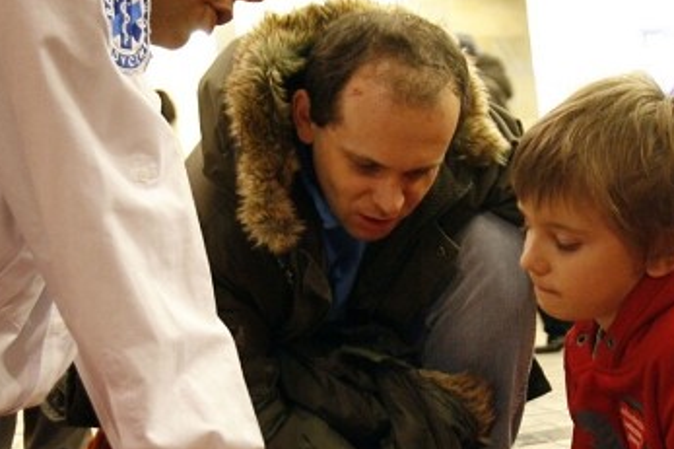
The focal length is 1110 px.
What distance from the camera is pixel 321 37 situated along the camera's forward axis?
1.65 meters

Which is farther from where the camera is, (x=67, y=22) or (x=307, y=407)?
(x=307, y=407)

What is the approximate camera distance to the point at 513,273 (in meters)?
1.72

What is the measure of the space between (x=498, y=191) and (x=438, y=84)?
12.3 inches

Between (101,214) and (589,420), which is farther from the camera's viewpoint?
(589,420)

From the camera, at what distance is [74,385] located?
1.76 meters

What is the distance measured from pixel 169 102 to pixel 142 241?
9.30ft

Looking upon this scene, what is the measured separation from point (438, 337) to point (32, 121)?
3.11 ft

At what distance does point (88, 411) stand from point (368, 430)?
17.4 inches

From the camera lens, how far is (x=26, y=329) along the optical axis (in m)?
1.14

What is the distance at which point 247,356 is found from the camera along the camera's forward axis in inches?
65.9

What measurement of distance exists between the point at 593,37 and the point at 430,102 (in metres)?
9.09

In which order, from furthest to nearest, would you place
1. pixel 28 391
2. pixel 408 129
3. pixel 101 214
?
pixel 408 129 → pixel 28 391 → pixel 101 214

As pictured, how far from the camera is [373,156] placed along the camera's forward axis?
1.51m

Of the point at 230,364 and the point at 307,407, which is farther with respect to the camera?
the point at 307,407

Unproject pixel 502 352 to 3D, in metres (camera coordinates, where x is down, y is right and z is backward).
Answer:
(0.20, 0.26, -1.72)

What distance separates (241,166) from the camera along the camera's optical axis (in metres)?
1.60

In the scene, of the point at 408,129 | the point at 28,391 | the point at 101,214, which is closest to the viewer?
the point at 101,214

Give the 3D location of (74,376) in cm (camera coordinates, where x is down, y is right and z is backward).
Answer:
(25, -42, -179)

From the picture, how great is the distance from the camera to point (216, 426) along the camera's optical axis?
3.07ft

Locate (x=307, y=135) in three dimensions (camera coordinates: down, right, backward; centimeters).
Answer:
(-13, -4, -163)

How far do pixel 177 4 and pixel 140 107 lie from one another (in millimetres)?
295

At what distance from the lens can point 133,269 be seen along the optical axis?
0.94 meters
